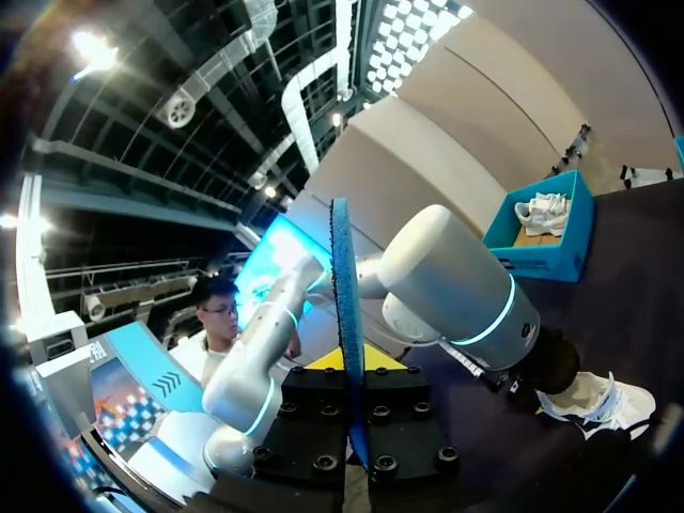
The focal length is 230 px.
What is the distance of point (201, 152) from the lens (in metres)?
4.458

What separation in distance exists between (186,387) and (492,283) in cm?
272.0

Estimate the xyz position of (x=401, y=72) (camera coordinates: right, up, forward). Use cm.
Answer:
(115.8, 499.5, 423.5)

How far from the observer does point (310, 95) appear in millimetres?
5363

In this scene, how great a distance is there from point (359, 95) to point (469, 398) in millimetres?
7518

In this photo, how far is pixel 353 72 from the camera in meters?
5.030

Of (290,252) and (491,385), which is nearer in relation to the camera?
(491,385)

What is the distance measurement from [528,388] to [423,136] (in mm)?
1979

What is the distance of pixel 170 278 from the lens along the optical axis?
548.5 centimetres

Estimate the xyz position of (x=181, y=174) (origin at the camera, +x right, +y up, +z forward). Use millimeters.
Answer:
(-4660, 2341, 4276)

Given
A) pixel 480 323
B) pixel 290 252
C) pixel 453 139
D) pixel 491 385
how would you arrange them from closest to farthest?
1. pixel 480 323
2. pixel 491 385
3. pixel 290 252
4. pixel 453 139

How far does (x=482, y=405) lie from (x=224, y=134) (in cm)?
717.1

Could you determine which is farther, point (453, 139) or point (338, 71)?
point (338, 71)

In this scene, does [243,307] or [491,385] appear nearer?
[491,385]

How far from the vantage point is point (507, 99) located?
4.510 ft

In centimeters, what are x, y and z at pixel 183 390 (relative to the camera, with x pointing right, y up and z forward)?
(-180.5, -132.6, 152.7)

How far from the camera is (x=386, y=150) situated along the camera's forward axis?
158.2cm

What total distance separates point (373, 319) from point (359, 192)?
110.3 cm

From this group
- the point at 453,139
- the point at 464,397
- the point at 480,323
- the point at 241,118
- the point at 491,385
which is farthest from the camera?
the point at 241,118

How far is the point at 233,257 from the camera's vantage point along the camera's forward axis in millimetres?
7539

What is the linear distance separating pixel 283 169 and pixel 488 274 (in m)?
7.973

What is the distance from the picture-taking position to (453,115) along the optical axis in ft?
5.559

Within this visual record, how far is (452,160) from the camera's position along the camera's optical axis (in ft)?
5.722
